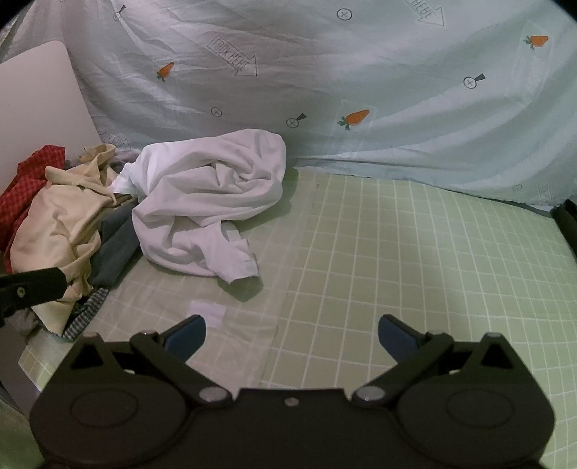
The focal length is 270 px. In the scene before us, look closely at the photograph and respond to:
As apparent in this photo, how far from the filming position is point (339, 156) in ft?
1.91

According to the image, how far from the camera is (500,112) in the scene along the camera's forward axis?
0.37 metres

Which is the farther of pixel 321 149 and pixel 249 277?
pixel 321 149

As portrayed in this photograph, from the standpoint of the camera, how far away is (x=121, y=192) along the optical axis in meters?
0.47

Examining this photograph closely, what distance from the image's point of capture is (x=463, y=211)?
49.4 cm

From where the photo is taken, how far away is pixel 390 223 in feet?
1.56

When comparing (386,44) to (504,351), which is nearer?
(504,351)

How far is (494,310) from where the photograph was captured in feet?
1.04

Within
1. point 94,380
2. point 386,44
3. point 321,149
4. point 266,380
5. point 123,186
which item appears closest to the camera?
point 94,380

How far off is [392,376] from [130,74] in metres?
0.83

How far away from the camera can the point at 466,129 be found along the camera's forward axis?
0.43 metres

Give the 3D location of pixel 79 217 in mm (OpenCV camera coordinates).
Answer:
(-412, -71, 391)

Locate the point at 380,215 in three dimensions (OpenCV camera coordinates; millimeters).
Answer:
(168, -75, 492)

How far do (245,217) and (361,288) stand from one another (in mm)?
236

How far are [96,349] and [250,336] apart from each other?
27.5 centimetres

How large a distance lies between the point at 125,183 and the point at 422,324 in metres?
0.60

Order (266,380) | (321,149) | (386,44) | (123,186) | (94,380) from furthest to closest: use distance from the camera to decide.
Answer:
1. (321,149)
2. (123,186)
3. (386,44)
4. (266,380)
5. (94,380)

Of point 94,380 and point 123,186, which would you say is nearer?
point 94,380

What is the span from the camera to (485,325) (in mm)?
300

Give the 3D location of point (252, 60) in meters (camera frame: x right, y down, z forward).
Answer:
(-0.085, -0.412, 0.455)

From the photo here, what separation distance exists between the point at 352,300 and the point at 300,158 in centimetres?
38.8

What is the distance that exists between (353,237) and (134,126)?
687 mm

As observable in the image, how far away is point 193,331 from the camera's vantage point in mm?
111
